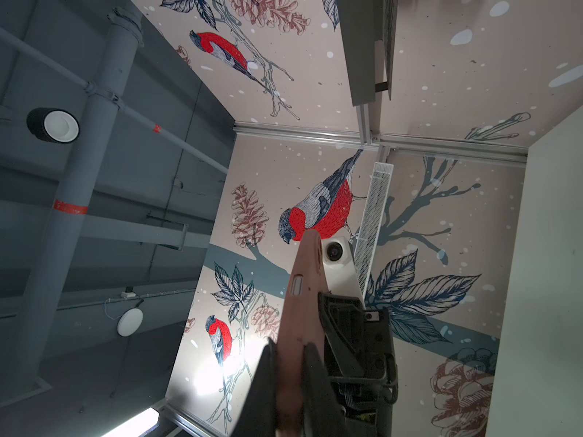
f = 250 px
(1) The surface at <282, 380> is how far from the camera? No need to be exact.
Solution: Roughly 8 cm
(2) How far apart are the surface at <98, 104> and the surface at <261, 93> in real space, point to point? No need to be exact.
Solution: Roughly 137 cm
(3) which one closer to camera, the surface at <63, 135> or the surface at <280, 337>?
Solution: The surface at <280, 337>
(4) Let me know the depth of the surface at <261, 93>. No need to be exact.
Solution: Roughly 77 cm
